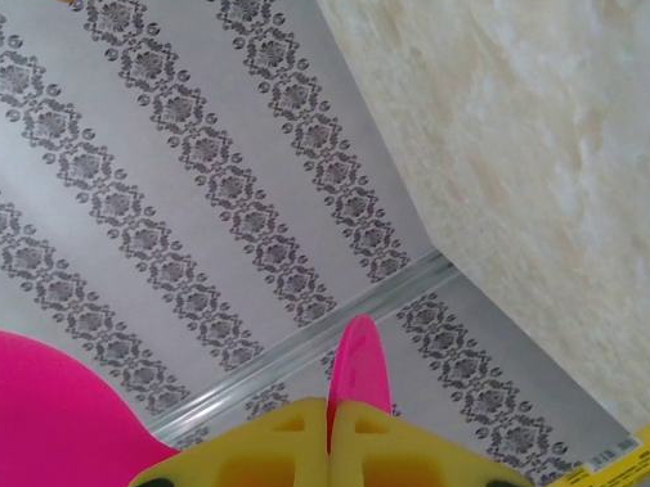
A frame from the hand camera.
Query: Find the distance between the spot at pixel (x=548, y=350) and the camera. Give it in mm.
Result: I'd say 501 mm.
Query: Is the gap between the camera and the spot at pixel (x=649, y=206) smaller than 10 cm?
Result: No
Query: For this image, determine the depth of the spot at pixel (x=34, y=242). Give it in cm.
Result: Roughly 64.4 cm from the viewpoint.
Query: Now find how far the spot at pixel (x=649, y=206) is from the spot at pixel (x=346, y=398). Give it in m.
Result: About 0.196 m, straight-line.
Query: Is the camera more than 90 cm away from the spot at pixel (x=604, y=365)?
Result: No
